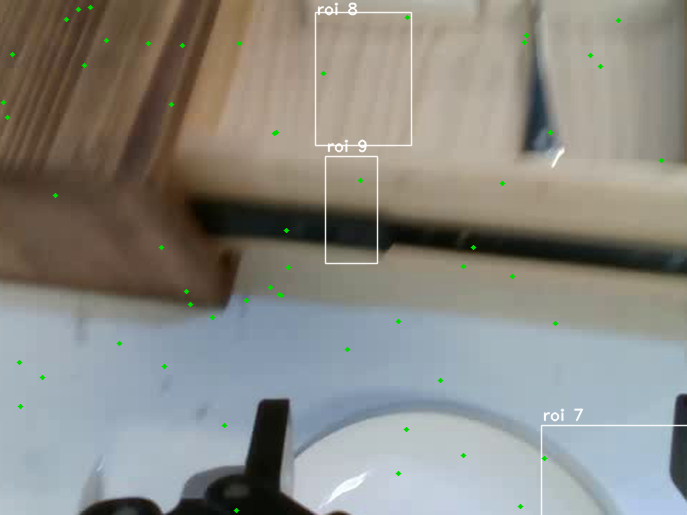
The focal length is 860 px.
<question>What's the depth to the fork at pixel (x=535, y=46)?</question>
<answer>0.518 meters</answer>
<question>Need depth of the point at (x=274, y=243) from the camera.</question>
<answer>0.427 meters</answer>
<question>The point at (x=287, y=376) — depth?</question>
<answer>0.460 meters</answer>
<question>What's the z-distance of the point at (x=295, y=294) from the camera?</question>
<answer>0.483 meters</answer>
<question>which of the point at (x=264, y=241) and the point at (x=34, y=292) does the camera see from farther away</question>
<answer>the point at (x=34, y=292)</answer>
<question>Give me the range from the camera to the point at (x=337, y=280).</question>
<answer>0.484 meters</answer>
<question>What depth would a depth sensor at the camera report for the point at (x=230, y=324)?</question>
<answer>0.480 meters</answer>
